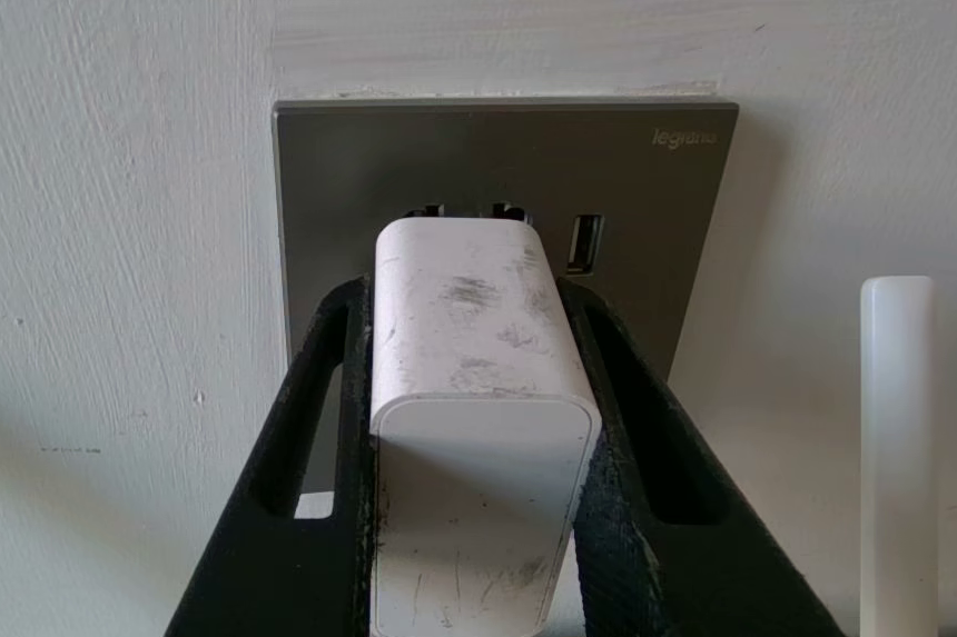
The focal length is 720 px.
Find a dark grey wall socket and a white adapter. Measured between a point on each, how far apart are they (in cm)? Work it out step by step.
Dark grey wall socket: pixel (594, 167), depth ~ 13.4 cm
White adapter: pixel (485, 422), depth ~ 9.2 cm
Difference in the image plane ~ 4.9 cm
Depth difference = 13.4 - 9.2 = 4.2 cm
Straight-line distance = sqrt(difference in the image plane**2 + depth difference**2) = sqrt(4.9**2 + 4.2**2) = 6.5 cm
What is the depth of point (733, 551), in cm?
7.6
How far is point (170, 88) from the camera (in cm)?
12.6
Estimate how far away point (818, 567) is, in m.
0.21
